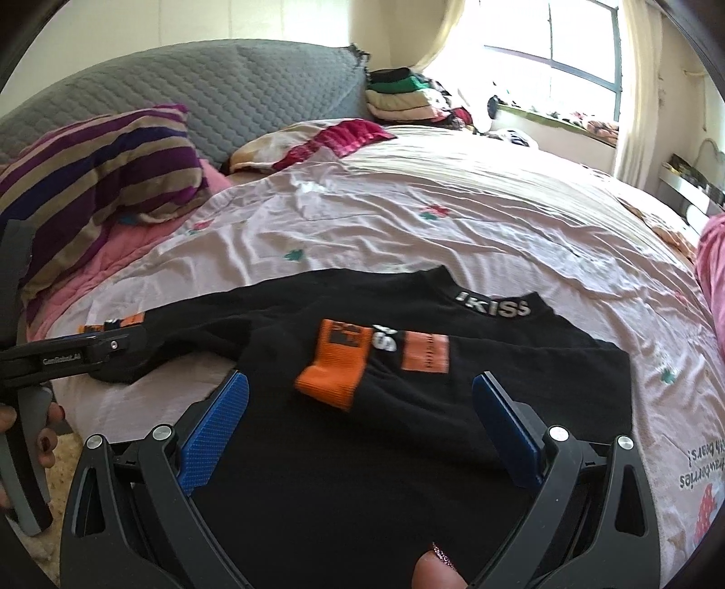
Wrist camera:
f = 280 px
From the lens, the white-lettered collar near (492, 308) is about 30 cm away.
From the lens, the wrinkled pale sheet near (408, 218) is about 47 cm away.
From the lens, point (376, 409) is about 20 cm away.
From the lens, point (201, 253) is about 41 cm away.
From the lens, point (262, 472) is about 16 cm away.
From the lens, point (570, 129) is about 167 cm away.
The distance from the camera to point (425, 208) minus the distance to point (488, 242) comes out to 10 cm.
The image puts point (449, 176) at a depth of 67 cm.
